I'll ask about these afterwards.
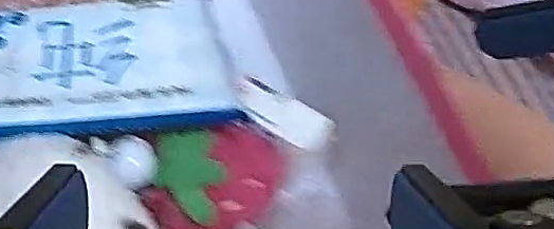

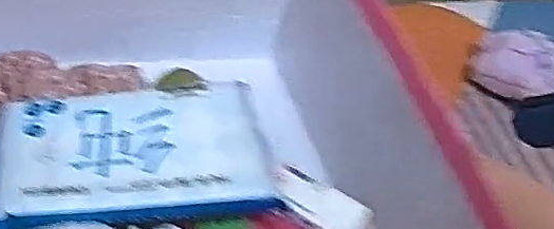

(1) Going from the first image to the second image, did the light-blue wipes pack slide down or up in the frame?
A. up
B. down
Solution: B.
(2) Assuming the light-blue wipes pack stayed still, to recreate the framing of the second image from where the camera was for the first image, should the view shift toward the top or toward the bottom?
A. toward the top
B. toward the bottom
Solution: A.
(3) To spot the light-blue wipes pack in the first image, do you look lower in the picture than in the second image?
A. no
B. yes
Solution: A.
